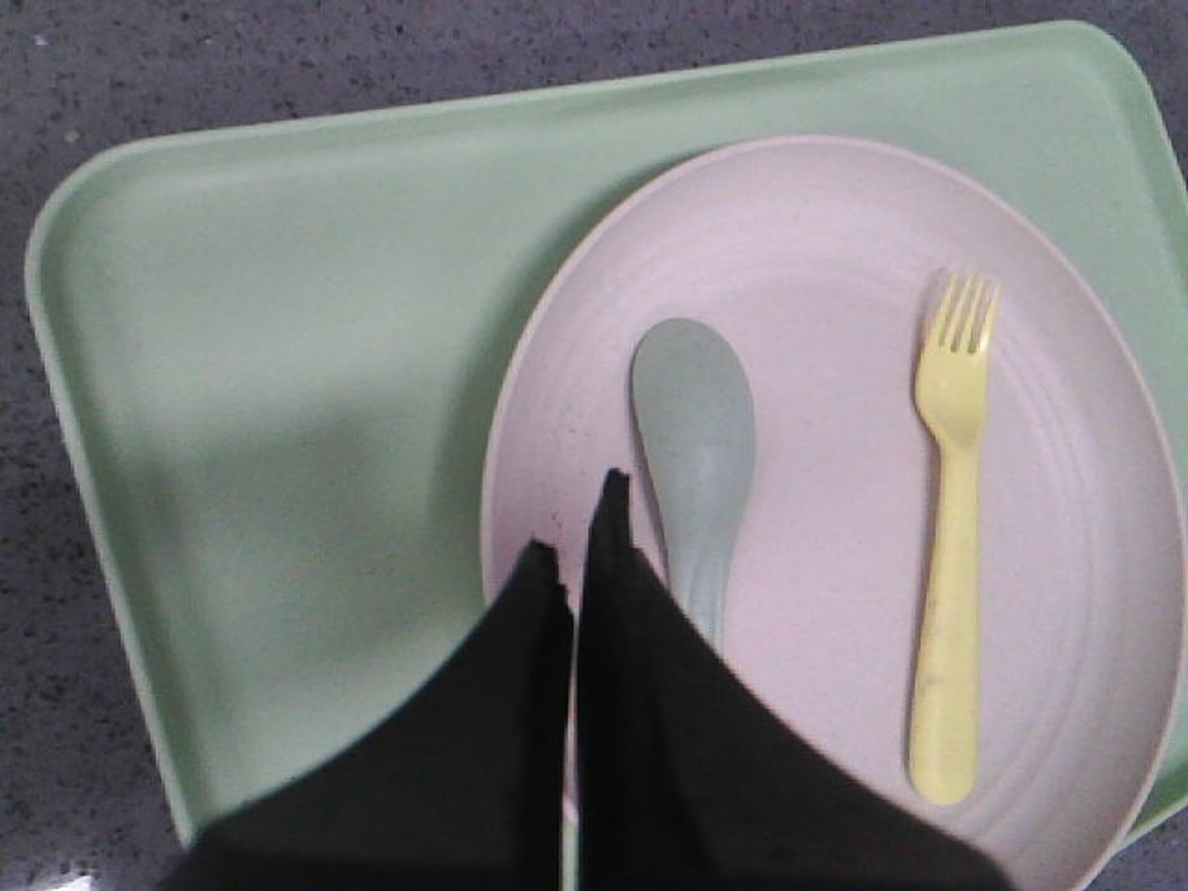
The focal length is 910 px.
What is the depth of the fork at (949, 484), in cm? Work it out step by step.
Physical span: about 16.2 cm
Edges: (936, 802), (959, 276)
Apparent span = sqrt((959 - 936)^2 + (802 - 276)^2) = 527 px
Distance from the camera = focal length * physical span / apparent span = 910 * 16.2 / 527 = 28.0 cm
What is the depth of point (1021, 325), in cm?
30.1
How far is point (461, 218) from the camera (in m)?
0.25
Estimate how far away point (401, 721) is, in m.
0.08
